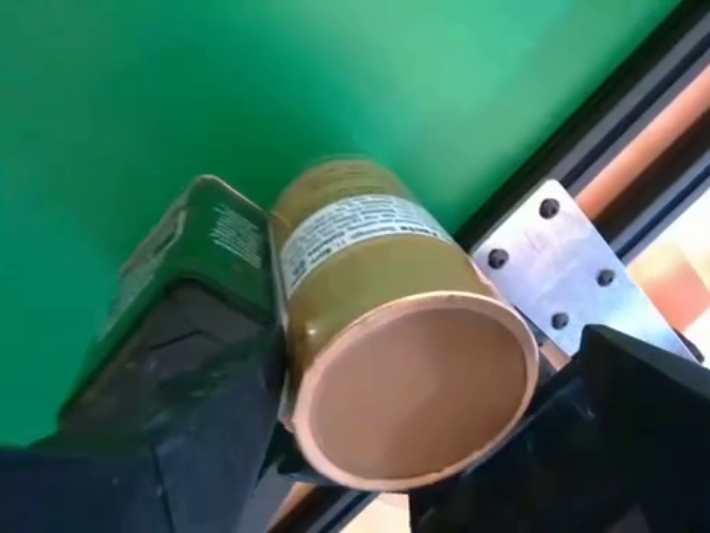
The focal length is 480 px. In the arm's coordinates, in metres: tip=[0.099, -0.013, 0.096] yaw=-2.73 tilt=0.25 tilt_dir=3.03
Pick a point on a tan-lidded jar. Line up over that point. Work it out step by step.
Tan-lidded jar: at (404, 387)
Where the gripper would land: (363, 192)
Error right in the picture ≈ -0.010 m (measured in the arm's xy plane; from this camera angle, the point appears right of the landing spot)
Error up in the picture ≈ -0.005 m
Picture right, in the arm's axes = (cos(yaw), sin(yaw)) = (cos(-2.73), sin(-2.73)) = (-0.916, -0.400)
Picture up, in the arm's axes = (-sin(yaw), cos(yaw)) = (0.400, -0.916)
Move = error right × picture right + error up × picture up = -0.010 × (-0.916, -0.400) + (-0.005) × (0.400, -0.916) = (0.007, 0.009) m
Target = tip + move = (0.099, -0.013) + (0.007, 0.009) = (0.106, -0.004) m
Length of the move = √(0.007² + 0.009²) = 0.011 m
Already lined up (within 0.02 m)? 0.011 < 0.02, so yes
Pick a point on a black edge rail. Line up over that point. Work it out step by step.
Black edge rail: at (573, 163)
Where the gripper would land: (363, 192)
Error right in the picture ≈ 0.089 m
Error up in the picture ≈ 0.010 m
Picture right, in the arm's axes = (cos(yaw), sin(yaw)) = (cos(-2.73), sin(-2.73)) = (-0.916, -0.400)
Picture up, in the arm's axes = (-sin(yaw), cos(yaw)) = (0.400, -0.916)
Move = error right × picture right + error up × picture up = 0.089 × (-0.916, -0.400) + 0.010 × (0.400, -0.916) = (-0.078, -0.045) m
Target = tip + move = (0.099, -0.013) + (-0.078, -0.045) = (0.021, -0.058) m
Length of the move = √((-0.078)² + (-0.045)²) = 0.090 m
Already lined up (within 0.02 m)? 0.090 ≥ 0.02, so no
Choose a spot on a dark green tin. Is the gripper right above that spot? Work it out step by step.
Dark green tin: at (184, 289)
Where the gripper would land: (363, 192)
Error right in the picture ≈ -0.058 m
Error up in the picture ≈ 0.008 m (measured in the arm's xy plane; from this camera angle, the point appears below the landing spot)
Picture right, in the arm's axes = (cos(yaw), sin(yaw)) = (cos(-2.73), sin(-2.73)) = (-0.916, -0.400)
Picture up, in the arm's axes = (-sin(yaw), cos(yaw)) = (0.400, -0.916)
Move = error right × picture right + error up × picture up = -0.058 × (-0.916, -0.400) + 0.008 × (0.400, -0.916) = (0.056, 0.016) m
Target = tip + move = (0.099, -0.013) + (0.056, 0.016) = (0.155, 0.003) m
Length of the move = √(0.056² + 0.016²) = 0.058 m
Lined up (within 0.02 m)? 0.058 ≥ 0.02, so no
